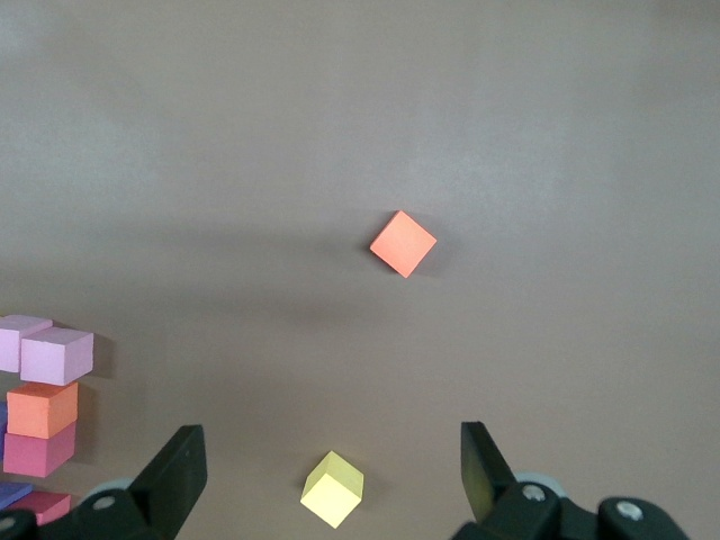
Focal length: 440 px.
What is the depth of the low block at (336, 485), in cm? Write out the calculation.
Physical span ≈ 8.0 cm
Edge pixels: (315, 513), (351, 466)
Apparent span = √((351 − 315)² + (513 − 466)²) = 59 px
Depth = focal length × physical span ÷ apparent span = 440 × 8.0 ÷ 59 = 59.7 cm
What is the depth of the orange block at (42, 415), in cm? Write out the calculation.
Physical span ≈ 7.4 cm
Edge pixels: (42, 383), (43, 437)
Apparent span = √((43 − 42)² + (437 − 383)²) = 54 px
Depth = focal length × physical span ÷ apparent span = 440 × 7.4 ÷ 54 = 60.3 cm
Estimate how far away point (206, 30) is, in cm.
57.2
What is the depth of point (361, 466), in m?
0.653
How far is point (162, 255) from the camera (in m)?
0.621
